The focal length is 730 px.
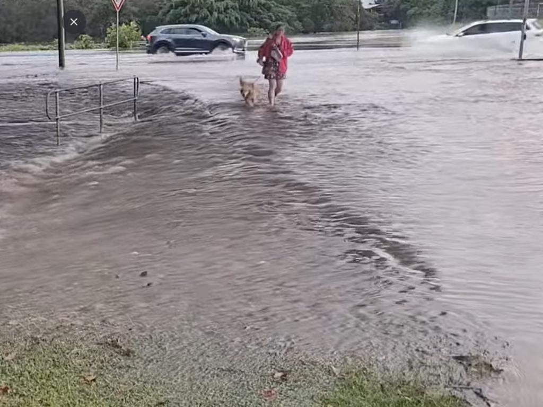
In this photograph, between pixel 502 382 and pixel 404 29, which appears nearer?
pixel 502 382

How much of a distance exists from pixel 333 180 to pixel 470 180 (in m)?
1.68

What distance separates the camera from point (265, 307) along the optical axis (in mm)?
5250

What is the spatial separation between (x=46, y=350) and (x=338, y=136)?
8368 millimetres

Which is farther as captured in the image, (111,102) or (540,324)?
(111,102)

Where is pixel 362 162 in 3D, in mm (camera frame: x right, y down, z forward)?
(1275, -566, 10172)

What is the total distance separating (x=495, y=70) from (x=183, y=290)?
832 inches

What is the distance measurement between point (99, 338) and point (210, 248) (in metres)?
2.06

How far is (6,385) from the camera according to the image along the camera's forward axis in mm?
4004

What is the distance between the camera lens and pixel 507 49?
3300 centimetres

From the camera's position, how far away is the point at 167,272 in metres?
6.02

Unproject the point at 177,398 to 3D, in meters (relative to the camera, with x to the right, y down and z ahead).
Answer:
(-0.51, 1.05, 3.95)

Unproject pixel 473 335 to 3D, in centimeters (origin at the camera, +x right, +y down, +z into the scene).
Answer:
(131, 86, 473)

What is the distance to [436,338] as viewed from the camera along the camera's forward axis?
468 cm

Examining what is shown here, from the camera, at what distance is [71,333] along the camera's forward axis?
15.8 ft

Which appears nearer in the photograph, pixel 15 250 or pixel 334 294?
pixel 334 294

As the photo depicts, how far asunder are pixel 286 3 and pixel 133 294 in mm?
50892

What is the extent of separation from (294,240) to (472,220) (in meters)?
1.89

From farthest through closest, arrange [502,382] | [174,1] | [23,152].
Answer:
[174,1], [23,152], [502,382]

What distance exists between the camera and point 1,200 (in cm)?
884

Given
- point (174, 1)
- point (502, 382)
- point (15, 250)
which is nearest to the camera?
point (502, 382)

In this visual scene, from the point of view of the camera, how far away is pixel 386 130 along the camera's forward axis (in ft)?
42.0

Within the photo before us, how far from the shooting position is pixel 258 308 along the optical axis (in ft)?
17.2
